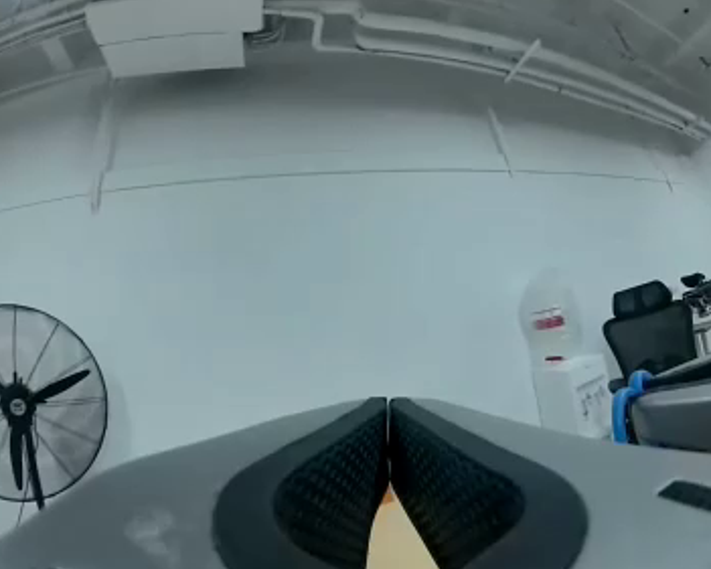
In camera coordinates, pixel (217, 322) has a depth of 1.3 m.
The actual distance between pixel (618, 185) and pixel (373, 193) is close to 2.4 m.
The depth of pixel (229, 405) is 1.2 m.
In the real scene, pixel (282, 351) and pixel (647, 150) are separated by 4.3 m, point to point.
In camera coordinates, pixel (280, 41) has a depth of 1.6 m.
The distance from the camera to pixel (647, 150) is 2.5 m.
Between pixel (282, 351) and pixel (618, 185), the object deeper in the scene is pixel (618, 185).
